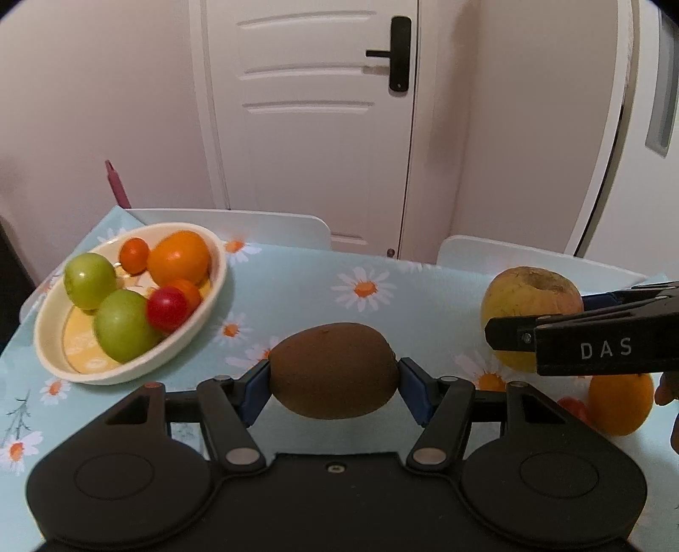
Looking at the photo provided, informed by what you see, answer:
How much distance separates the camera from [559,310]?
14.4cm

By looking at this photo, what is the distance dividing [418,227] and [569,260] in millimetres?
989

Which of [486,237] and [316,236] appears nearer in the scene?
[316,236]

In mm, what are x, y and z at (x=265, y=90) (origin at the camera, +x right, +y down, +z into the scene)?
(-254, -725, 943)

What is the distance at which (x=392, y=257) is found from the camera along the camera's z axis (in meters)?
1.321

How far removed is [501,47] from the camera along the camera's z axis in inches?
18.96

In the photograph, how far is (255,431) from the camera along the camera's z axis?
17.3 centimetres

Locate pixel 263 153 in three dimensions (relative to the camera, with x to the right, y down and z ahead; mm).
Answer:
(-279, -539, 1115)

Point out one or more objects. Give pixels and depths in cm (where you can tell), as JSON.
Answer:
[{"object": "cream oval bowl", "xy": [203, 314], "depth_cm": 20.4}, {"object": "brown kiwi", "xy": [334, 370], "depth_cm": 12.4}, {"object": "small red tomato", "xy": [573, 407]}]

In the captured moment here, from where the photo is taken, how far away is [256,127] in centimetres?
104.4

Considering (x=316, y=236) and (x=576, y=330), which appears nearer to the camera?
(x=576, y=330)

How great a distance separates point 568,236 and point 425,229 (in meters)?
0.916

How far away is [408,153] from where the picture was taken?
3.312 feet

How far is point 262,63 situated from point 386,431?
116.5cm

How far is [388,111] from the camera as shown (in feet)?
3.029

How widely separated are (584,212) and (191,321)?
0.410m

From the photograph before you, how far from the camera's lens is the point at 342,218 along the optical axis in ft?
4.096
